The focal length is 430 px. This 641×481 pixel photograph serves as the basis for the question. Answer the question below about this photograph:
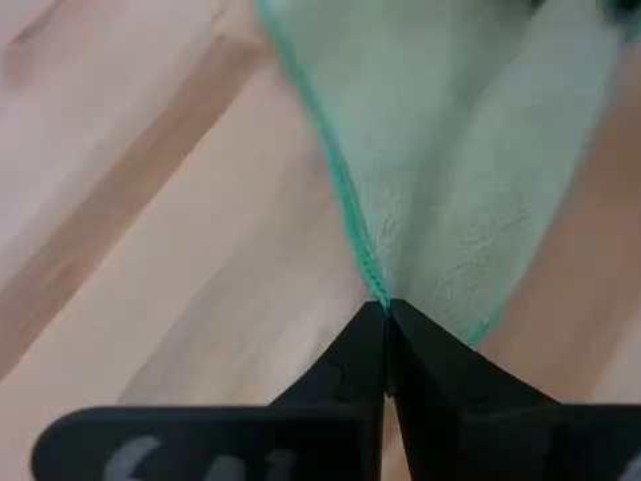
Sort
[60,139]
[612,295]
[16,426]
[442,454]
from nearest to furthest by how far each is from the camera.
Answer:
1. [442,454]
2. [612,295]
3. [16,426]
4. [60,139]

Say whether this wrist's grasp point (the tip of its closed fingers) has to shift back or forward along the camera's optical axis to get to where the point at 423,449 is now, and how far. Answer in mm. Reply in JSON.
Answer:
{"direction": "back", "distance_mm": 37}

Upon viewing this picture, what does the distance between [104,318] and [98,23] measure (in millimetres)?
153

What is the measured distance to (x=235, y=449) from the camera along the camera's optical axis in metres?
0.04

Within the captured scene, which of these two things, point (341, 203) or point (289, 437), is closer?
point (289, 437)

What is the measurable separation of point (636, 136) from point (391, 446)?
14.1cm

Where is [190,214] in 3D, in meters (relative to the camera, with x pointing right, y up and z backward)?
(-0.052, 0.010, -0.176)

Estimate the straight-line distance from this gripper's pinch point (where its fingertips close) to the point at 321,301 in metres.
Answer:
0.05

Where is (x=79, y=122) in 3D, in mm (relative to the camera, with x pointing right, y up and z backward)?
(-110, 54, -203)

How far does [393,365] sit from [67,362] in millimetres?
134

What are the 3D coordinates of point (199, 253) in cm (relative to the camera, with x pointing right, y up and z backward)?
(-4.6, -0.5, -16.9)

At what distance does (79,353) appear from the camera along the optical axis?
16.4 centimetres

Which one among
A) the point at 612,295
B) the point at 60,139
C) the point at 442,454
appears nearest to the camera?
the point at 442,454

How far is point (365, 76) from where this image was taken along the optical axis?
0.590ft

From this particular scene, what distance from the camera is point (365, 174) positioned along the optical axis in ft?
0.54

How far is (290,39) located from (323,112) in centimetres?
4.4

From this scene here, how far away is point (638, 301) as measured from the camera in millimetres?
134

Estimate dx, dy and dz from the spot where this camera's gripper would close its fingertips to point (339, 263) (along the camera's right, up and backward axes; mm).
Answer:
(-9, 12, -49)

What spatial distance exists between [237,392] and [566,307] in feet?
0.38

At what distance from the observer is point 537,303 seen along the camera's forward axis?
0.14 metres

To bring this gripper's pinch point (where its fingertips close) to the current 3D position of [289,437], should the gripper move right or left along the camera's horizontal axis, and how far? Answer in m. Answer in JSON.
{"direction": "left", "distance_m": 0.018}

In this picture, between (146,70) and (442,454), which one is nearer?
(442,454)

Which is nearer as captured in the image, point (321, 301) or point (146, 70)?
point (321, 301)

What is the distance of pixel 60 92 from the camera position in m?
0.21

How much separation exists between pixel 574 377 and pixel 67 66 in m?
0.26

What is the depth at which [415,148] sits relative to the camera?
0.16 metres

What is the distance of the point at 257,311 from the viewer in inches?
6.18
